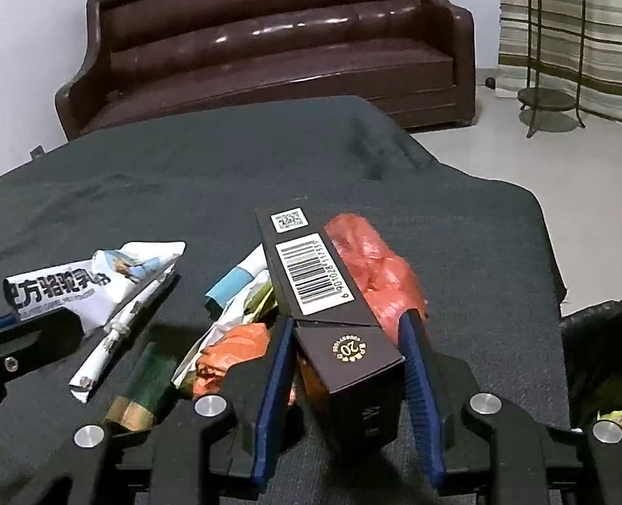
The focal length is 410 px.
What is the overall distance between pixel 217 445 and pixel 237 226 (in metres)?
0.240

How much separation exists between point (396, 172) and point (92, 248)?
28.6 cm

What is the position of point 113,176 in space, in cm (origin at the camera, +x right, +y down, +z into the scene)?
(-21.7, -7.9, 40.8)

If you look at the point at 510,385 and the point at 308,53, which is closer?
the point at 510,385

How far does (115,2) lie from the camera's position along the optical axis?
1667 mm

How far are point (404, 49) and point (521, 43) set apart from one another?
2.117 ft

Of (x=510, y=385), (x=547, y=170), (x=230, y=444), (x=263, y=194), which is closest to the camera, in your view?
(x=230, y=444)

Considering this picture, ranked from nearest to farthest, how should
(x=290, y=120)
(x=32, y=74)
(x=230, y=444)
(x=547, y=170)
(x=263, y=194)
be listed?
(x=230, y=444) < (x=263, y=194) < (x=290, y=120) < (x=547, y=170) < (x=32, y=74)

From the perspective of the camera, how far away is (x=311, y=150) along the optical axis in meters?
0.423

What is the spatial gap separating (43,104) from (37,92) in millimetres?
73

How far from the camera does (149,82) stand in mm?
1817

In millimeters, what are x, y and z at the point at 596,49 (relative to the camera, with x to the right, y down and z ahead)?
(1273, -905, 1353)

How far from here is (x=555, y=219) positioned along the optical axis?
109.3 centimetres

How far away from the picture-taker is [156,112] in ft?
4.962

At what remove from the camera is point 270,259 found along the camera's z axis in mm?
129

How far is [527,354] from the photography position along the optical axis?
0.564ft

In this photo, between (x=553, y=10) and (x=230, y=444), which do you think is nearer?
(x=230, y=444)

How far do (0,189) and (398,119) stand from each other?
1477 mm

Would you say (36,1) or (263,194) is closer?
(263,194)

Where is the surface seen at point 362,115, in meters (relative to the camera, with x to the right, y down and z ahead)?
(0.061, -0.166, 0.476)

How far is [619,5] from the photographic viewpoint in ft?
3.810

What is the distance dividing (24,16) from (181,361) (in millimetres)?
2126

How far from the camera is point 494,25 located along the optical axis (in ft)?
5.793
